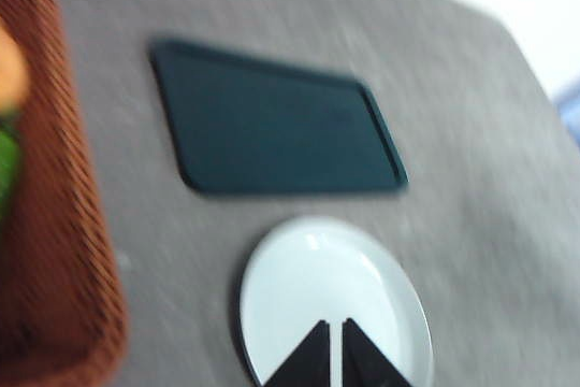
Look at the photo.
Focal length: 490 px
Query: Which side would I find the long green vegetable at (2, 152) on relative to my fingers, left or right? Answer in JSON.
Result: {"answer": "left"}
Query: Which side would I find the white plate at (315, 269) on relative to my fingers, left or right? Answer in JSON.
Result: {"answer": "left"}
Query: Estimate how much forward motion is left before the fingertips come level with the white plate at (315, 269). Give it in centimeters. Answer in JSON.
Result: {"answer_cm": 26.8}
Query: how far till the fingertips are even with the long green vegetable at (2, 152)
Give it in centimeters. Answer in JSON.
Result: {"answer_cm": 15.6}
